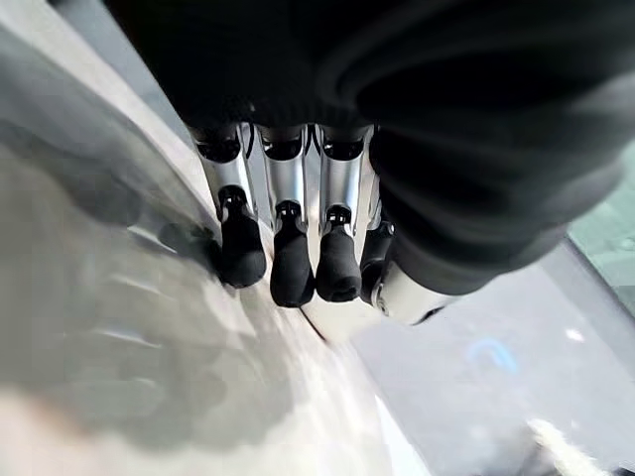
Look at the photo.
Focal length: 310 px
**Depth reading at the spot at (383, 217)?
A) 40.3 cm B) 23.3 cm C) 13.5 cm**
C

**For the spot at (10, 39) and the spot at (589, 149), whose distance to the camera is larger?
A) the spot at (589, 149) B) the spot at (10, 39)**
B

**Estimate depth: the spot at (333, 111).
A) 3.0 cm B) 6.3 cm**
B

**What's the camera's distance to the spot at (283, 120)?
A) 14.1 cm B) 6.1 cm C) 9.3 cm D) 4.1 cm**
B

**How much farther from the camera is the spot at (197, 316) than the spot at (518, 217)?
A) 3.0 cm B) 1.5 cm**
A

**distance the spot at (283, 120) and the spot at (383, 217)
A) 4.7 cm B) 2.7 cm C) 14.1 cm D) 8.1 cm**
D

